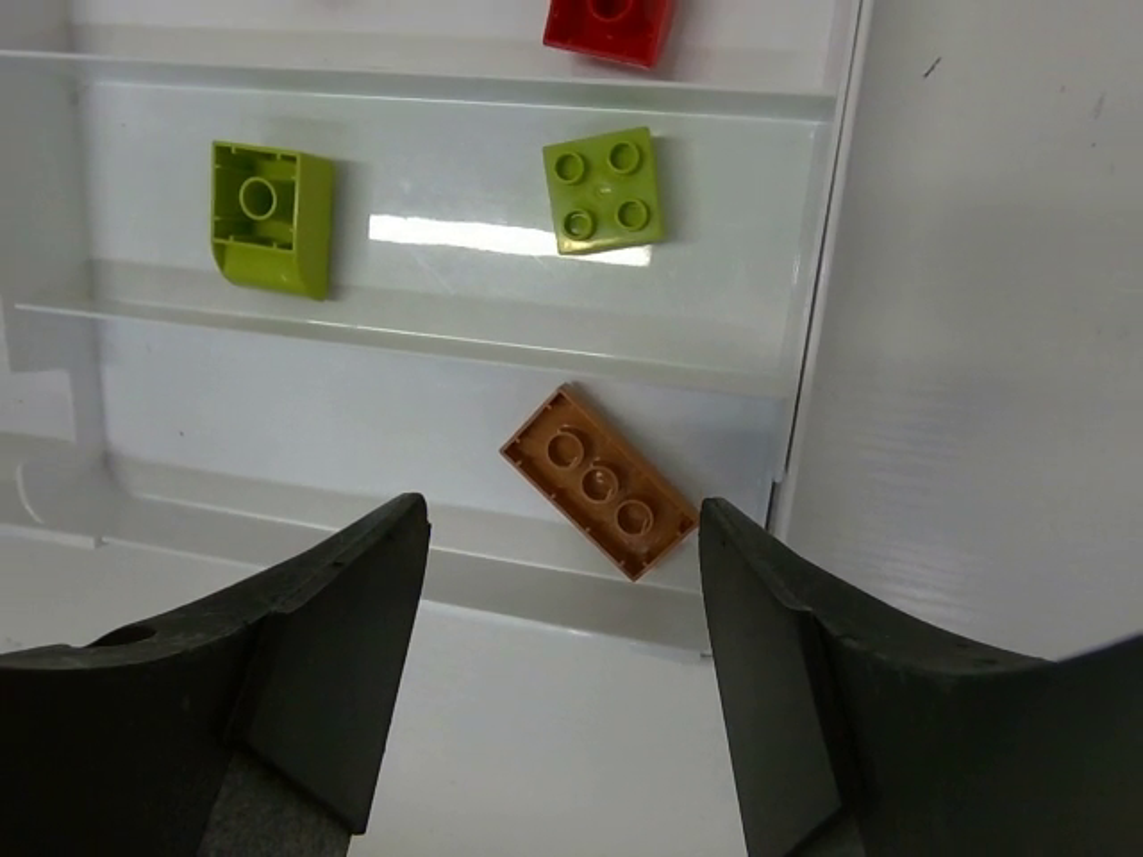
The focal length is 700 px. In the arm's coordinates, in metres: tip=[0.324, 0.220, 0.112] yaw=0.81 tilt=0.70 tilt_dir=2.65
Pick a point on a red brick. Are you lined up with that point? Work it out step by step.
Red brick: pixel (611, 27)
Where the gripper would land if it went straight down: (630, 427)
Gap right in the picture ≈ -0.003 m
Gap up in the picture ≈ 0.118 m
Picture right, in the arm's axes = (cos(yaw), sin(yaw)) = (cos(0.81), sin(0.81)) = (0.689, 0.724)
Picture up, in the arm's axes = (-sin(yaw), cos(yaw)) = (-0.724, 0.689)
Move = gap right × picture right + gap up × picture up = -0.003 × (0.689, 0.724) + 0.118 × (-0.724, 0.689) = (-0.087, 0.079) m
Goal = tip + move = (0.324, 0.220) + (-0.087, 0.079) = (0.237, 0.299) m
Length of the move = √((-0.087)² + 0.079²) = 0.118 m
Lined up (within 0.02 m)? 0.118 ≥ 0.02, so no
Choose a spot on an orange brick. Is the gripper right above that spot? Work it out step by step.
Orange brick: pixel (599, 482)
Where the gripper would land if it went straight down: (630, 427)
Gap right in the picture ≈ -0.009 m
Gap up in the picture ≈ -0.018 m
Picture right, in the arm's axes = (cos(yaw), sin(yaw)) = (cos(0.81), sin(0.81)) = (0.689, 0.724)
Picture up, in the arm's axes = (-sin(yaw), cos(yaw)) = (-0.724, 0.689)
Move = gap right × picture right + gap up × picture up = -0.009 × (0.689, 0.724) + (-0.018) × (-0.724, 0.689) = (0.007, -0.019) m
Goal = tip + move = (0.324, 0.220) + (0.007, -0.019) = (0.331, 0.201) m
Length of the move = √(0.007² + (-0.019)²) = 0.02025 m
Lined up (within 0.02 m)? 0.02025 ≥ 0.02, so no
